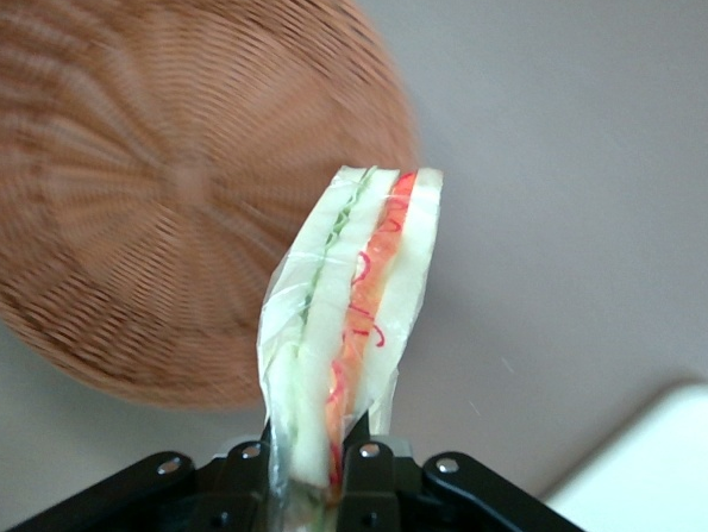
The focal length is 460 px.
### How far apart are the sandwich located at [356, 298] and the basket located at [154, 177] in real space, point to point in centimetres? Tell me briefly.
The distance is about 22.7 centimeters.

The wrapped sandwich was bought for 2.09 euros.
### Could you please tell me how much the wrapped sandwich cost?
2.09 euros.

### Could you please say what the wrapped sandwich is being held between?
The wrapped sandwich is between the black jaws of the gripper.

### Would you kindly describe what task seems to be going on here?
The gripper seems to be picking up and moving a wrapped sandwich, perhaps to or from the wicker basket.

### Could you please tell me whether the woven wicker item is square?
No, it is round.

